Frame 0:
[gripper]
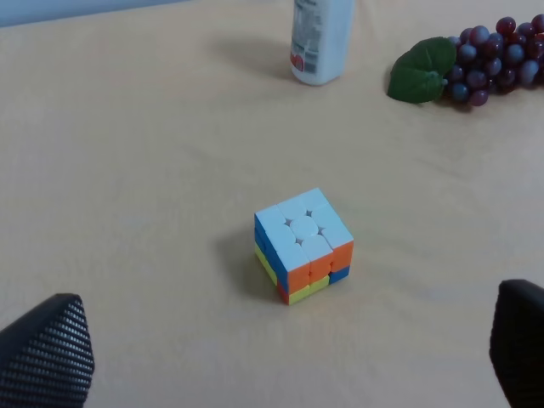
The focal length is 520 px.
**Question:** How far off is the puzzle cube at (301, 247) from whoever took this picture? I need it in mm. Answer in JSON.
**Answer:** {"estimate_mm": 359}

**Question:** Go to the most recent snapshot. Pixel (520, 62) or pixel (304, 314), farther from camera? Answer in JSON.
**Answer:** {"estimate": "pixel (520, 62)"}

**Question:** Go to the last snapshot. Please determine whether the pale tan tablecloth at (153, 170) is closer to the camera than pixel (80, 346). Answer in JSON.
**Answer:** {"estimate": false}

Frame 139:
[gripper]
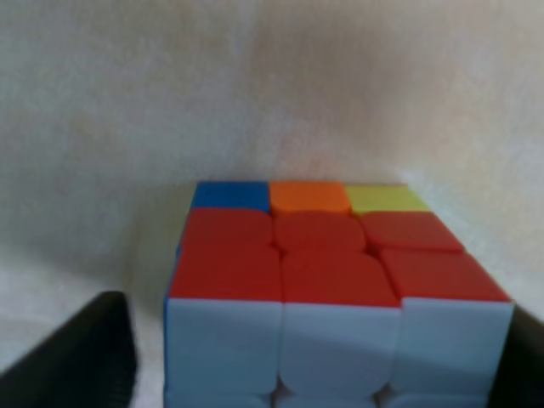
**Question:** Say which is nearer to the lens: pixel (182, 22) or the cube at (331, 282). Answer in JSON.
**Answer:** {"estimate": "cube at (331, 282)"}

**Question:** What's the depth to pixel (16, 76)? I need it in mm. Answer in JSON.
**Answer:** {"estimate_mm": 116}

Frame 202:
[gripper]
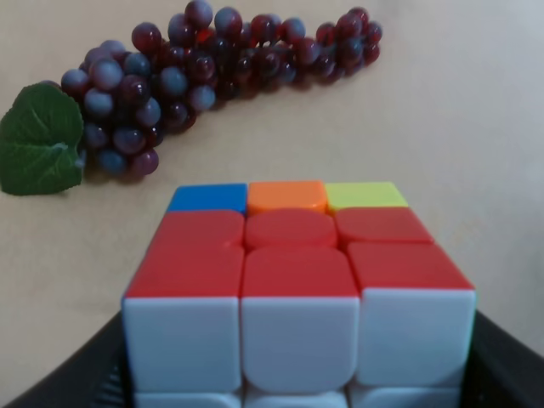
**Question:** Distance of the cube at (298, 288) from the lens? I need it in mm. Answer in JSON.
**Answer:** {"estimate_mm": 81}

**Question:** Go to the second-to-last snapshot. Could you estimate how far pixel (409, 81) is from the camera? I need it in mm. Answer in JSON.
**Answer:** {"estimate_mm": 121}

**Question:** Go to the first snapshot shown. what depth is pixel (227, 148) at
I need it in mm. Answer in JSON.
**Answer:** {"estimate_mm": 482}

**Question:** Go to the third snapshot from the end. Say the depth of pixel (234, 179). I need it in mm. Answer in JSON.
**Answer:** {"estimate_mm": 461}

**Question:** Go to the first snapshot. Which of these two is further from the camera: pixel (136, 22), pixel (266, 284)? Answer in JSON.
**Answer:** {"estimate": "pixel (136, 22)"}

